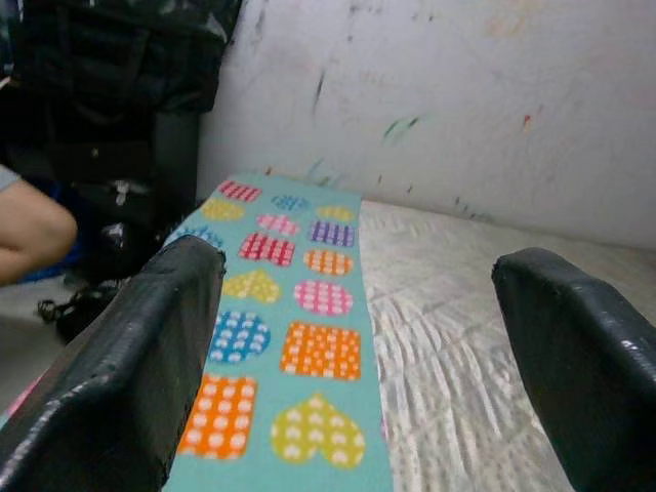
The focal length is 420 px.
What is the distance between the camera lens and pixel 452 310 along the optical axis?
89.5 centimetres

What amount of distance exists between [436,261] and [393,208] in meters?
0.374

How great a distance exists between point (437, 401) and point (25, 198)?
2.790 ft

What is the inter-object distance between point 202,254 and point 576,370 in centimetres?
7.4

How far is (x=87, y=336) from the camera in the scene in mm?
61

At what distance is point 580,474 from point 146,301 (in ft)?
0.261

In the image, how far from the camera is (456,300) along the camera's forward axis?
0.936m

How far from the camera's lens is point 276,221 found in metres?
1.128

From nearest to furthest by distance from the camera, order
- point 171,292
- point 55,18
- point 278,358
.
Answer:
point 171,292
point 278,358
point 55,18

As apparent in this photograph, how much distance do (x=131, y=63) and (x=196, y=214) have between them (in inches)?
15.38

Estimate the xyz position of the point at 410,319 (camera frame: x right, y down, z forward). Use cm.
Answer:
(16.4, 15.6, 83.6)

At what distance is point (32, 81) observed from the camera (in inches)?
40.57

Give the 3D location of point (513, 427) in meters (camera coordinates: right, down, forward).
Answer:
(0.273, 0.276, 0.618)

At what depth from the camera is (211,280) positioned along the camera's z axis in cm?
9.2

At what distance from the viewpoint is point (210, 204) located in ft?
3.742

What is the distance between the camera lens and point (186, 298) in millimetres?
75

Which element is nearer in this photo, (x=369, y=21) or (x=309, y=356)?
(x=309, y=356)

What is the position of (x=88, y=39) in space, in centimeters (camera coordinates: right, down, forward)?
(-56.7, -47.8, 98.7)

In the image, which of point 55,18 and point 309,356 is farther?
point 55,18

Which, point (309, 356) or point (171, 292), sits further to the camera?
point (309, 356)

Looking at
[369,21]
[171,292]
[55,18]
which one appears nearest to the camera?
[171,292]

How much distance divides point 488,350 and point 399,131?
859mm

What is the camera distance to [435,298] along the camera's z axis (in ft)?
3.045
